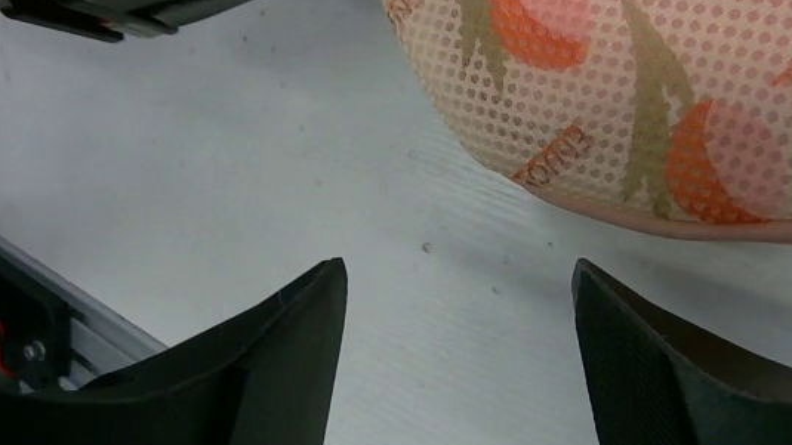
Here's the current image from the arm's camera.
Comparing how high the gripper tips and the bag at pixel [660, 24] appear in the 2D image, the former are lower.
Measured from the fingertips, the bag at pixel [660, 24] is 0.074 meters away.
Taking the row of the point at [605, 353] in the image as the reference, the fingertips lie above it.
